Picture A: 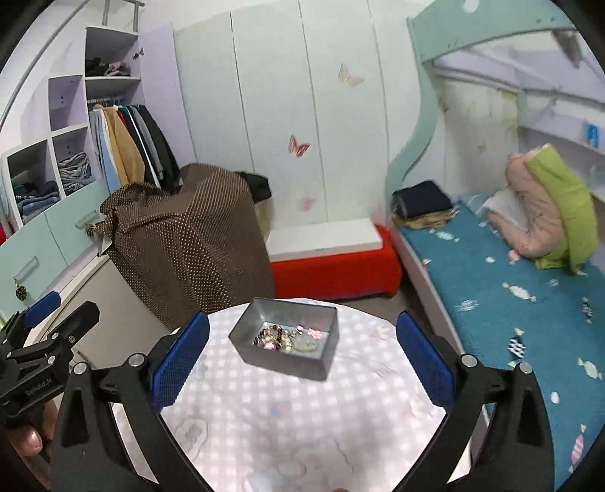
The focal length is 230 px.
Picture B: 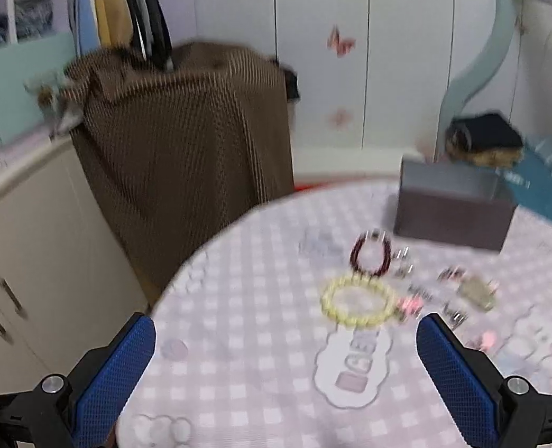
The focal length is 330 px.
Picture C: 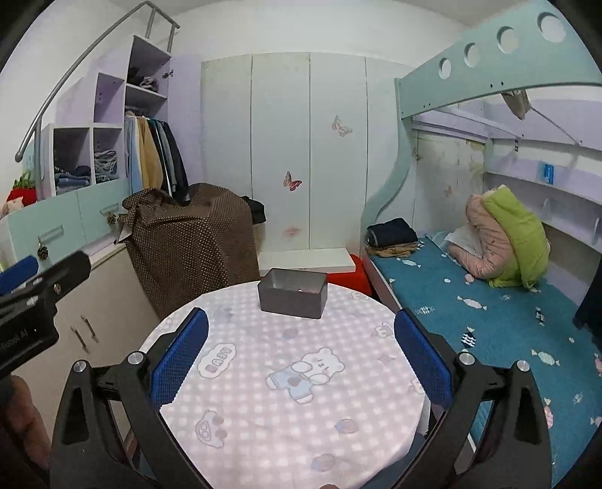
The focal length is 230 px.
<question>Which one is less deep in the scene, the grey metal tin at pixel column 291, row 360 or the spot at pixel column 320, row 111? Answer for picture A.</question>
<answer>The grey metal tin at pixel column 291, row 360 is closest.</answer>
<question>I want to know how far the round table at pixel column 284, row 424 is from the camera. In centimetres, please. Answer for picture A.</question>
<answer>Maybe 24.3 cm.</answer>
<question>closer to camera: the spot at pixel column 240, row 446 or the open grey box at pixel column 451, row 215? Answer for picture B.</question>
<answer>The spot at pixel column 240, row 446, it seems.</answer>
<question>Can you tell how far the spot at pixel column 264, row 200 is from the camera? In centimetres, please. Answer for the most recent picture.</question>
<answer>Somewhere near 157.5 cm.</answer>
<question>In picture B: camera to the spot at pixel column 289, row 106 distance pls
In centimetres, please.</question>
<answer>I'd say 139.5 cm.</answer>
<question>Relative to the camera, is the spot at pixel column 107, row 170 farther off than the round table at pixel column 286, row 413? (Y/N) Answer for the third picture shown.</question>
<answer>Y</answer>
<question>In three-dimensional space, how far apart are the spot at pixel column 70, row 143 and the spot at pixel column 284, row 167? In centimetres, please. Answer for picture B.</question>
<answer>Around 66.7 cm, point to point.</answer>
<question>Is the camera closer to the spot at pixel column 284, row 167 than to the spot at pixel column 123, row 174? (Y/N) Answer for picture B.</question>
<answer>N</answer>
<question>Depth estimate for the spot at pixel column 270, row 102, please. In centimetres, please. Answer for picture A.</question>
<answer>The camera is 110.0 cm from the spot at pixel column 270, row 102.</answer>
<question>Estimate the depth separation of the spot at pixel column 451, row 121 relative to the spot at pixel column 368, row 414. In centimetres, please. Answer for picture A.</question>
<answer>Just about 82.0 cm.</answer>
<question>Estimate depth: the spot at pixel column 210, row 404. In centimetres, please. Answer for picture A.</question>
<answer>I'd estimate 27.5 cm.</answer>
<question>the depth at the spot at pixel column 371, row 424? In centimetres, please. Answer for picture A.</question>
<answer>That's 22.3 cm.</answer>
